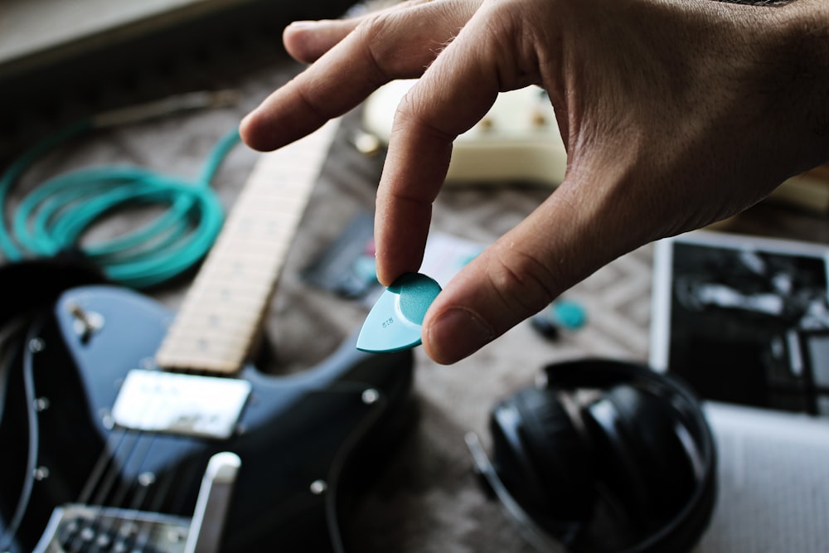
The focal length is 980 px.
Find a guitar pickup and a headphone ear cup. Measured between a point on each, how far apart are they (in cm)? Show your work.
Guitar pickup: at (180, 404), depth ≈ 62.7 cm
Headphone ear cup: at (642, 454), depth ≈ 56.5 cm
Gap in the image plane ≈ 28.1 cm
Depth gap = 62.7 - 56.5 = 6.2 cm
Total distance = √(gap in the image plane² + depth gap²) = √(28.1² + 6.2²) = 28.8 cm
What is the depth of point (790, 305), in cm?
76.5
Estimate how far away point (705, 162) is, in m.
0.402
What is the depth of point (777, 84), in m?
0.413
